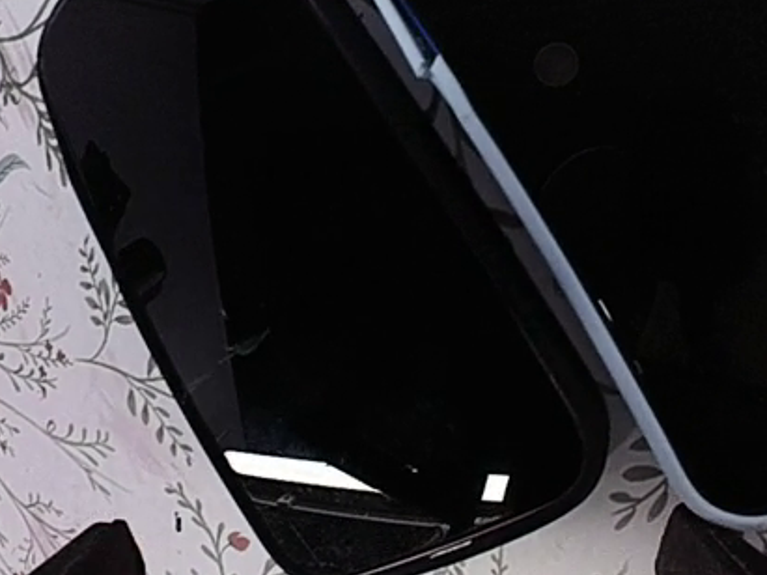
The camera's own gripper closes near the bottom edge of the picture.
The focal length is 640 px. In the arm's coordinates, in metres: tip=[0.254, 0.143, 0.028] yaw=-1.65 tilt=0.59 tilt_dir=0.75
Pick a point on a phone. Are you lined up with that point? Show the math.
Phone: pixel (389, 398)
Spot straight below the gripper: (426, 532)
Error right in the picture ≈ -0.006 m
Error up in the picture ≈ 0.026 m
Picture right, in the arm's axes = (cos(yaw), sin(yaw)) = (cos(-1.65), sin(-1.65)) = (-0.079, -0.997)
Picture up, in the arm's axes = (-sin(yaw), cos(yaw)) = (0.997, -0.079)
Move = error right × picture right + error up × picture up = -0.006 × (-0.079, -0.997) + 0.026 × (0.997, -0.079) = (0.026, 0.004) m
New position = tip + move = (0.254, 0.143) + (0.026, 0.004) = (0.280, 0.147) m
Length of the move = √(0.026² + 0.004²) = 0.026 m
Lined up (within 0.02 m)? 0.026 ≥ 0.02, so no
